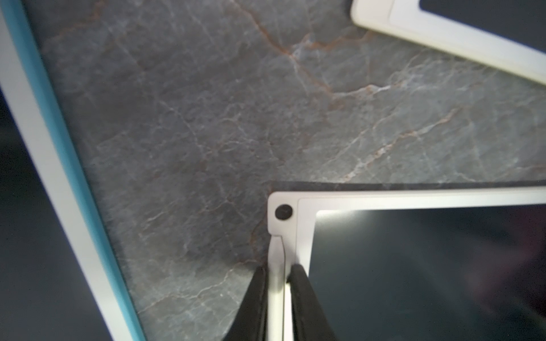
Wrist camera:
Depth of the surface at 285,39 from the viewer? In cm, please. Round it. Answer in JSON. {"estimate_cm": 7}
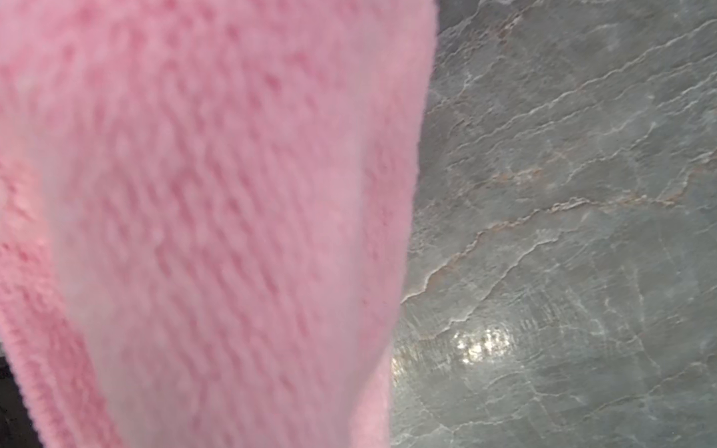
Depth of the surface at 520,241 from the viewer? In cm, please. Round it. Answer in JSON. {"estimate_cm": 21}
